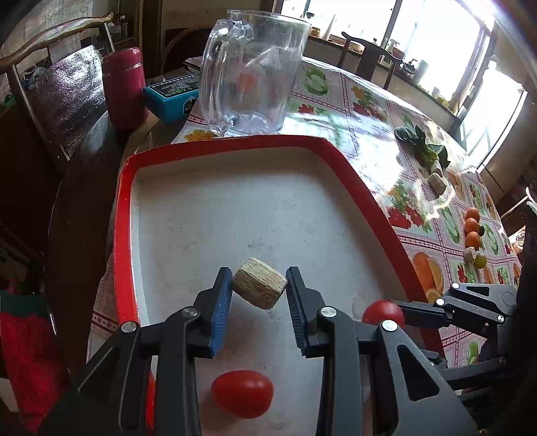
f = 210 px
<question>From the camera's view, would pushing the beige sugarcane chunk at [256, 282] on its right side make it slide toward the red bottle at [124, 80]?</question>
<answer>yes</answer>
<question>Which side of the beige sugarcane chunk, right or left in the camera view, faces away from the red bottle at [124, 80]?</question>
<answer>right</answer>
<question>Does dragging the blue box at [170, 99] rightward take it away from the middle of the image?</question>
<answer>no</answer>
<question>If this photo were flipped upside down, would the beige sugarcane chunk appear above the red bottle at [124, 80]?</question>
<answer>yes</answer>
